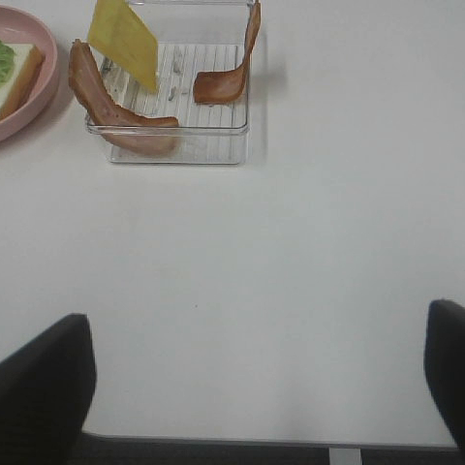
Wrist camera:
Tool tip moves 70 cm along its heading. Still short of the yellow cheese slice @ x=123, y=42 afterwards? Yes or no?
No
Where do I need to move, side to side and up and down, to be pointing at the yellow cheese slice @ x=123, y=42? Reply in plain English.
Lining the jaws up with the yellow cheese slice @ x=123, y=42 requires a translation of 11.2 cm left and 6.0 cm up.
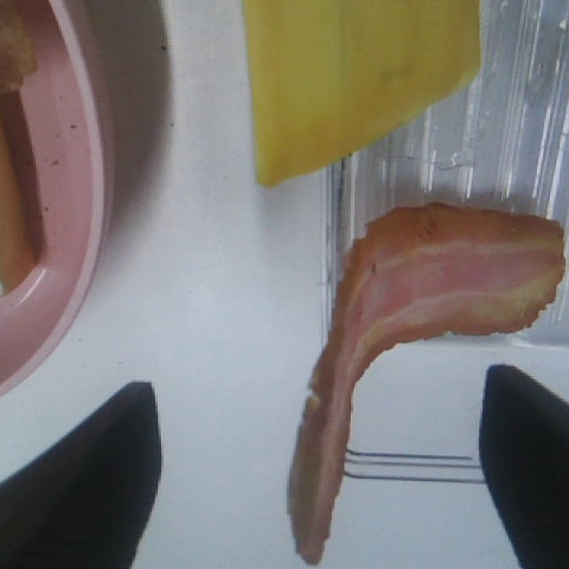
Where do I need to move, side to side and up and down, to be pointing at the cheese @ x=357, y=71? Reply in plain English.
Lining the jaws up with the cheese @ x=357, y=71 requires a translation of 0.9 cm right and 6.6 cm up.
